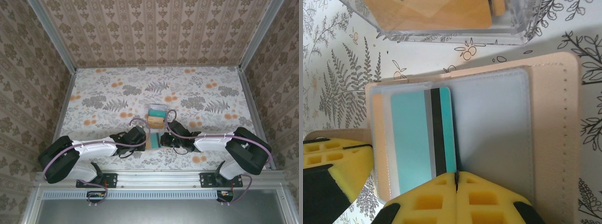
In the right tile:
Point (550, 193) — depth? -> Along the camera's viewing axis, point (550, 193) is 75mm out.
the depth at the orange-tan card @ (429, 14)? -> The photo places the orange-tan card @ (429, 14) at a depth of 94mm.
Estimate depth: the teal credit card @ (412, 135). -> The teal credit card @ (412, 135) sits 114mm from the camera.
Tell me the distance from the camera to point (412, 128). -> The depth of point (412, 128) is 114mm.
